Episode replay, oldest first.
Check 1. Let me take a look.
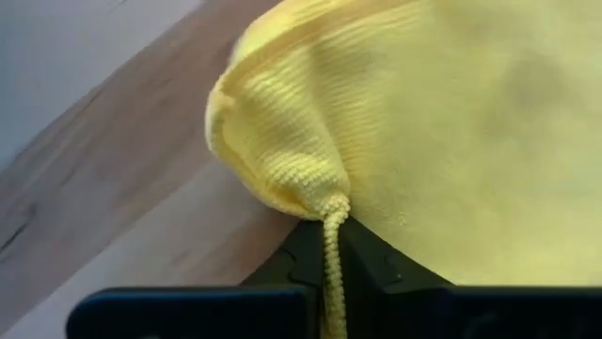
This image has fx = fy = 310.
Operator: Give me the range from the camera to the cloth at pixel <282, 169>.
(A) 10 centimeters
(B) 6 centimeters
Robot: A
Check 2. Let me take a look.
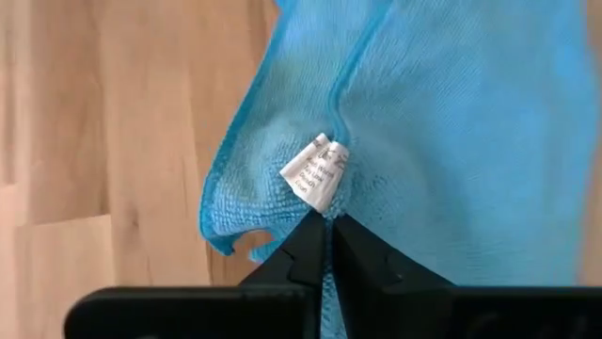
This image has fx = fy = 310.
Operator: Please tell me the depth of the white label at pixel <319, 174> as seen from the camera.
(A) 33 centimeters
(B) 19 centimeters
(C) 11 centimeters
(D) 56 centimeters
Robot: C
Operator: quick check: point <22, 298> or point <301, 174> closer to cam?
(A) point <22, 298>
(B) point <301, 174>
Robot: B
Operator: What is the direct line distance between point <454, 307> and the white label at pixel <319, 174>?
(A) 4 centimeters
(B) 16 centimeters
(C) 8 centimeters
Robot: C
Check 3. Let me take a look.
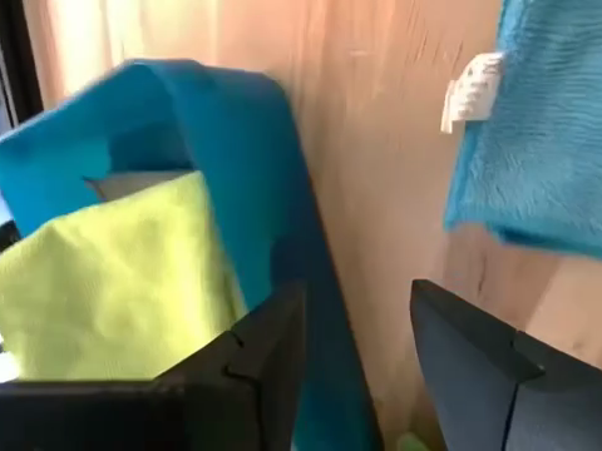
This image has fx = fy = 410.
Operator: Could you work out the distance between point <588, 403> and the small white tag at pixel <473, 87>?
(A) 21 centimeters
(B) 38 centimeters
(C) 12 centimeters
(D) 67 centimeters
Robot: C
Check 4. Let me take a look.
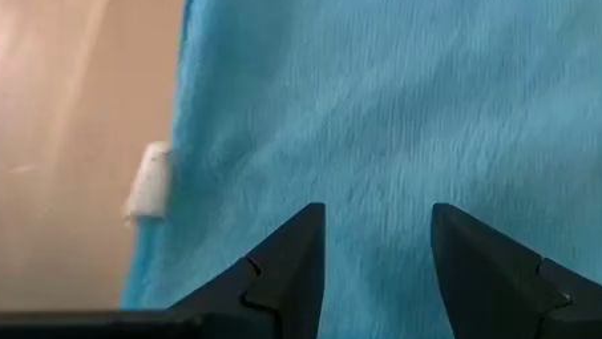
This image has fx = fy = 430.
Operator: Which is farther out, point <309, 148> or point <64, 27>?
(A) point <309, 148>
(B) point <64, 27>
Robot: B
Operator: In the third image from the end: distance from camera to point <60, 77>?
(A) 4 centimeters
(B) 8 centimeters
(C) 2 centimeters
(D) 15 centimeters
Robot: D
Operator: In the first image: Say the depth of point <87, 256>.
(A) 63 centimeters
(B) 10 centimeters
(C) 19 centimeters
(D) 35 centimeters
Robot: B
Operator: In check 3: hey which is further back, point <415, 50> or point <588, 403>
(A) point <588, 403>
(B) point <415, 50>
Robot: B
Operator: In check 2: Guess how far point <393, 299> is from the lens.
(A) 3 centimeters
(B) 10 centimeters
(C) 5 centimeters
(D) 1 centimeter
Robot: C
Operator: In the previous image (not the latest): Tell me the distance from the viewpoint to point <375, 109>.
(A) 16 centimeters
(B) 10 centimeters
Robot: A
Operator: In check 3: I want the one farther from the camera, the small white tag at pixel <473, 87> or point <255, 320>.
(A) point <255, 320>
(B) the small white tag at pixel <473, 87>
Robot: B
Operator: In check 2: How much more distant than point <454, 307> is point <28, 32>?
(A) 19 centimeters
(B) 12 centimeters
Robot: B
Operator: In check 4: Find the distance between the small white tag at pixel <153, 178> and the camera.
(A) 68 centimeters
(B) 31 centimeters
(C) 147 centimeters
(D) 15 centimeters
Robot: D
